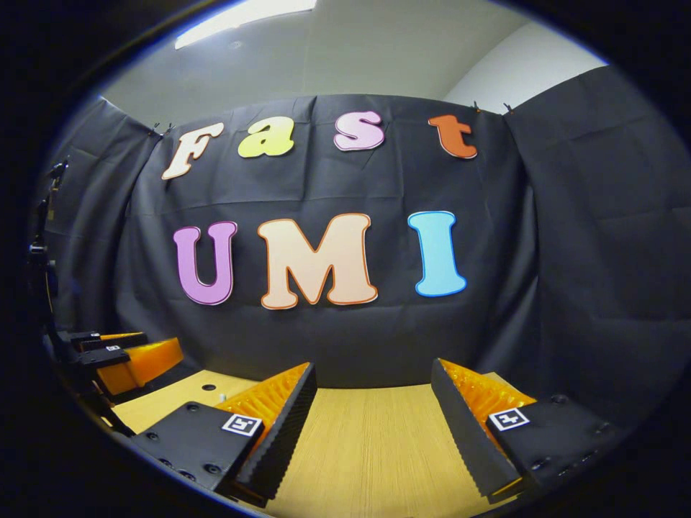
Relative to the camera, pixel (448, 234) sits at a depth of 66.5 centimetres.
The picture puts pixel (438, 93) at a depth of 114.8 centimetres.
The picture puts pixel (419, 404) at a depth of 52.7 centimetres.
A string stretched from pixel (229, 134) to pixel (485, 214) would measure 101.8 centimetres.
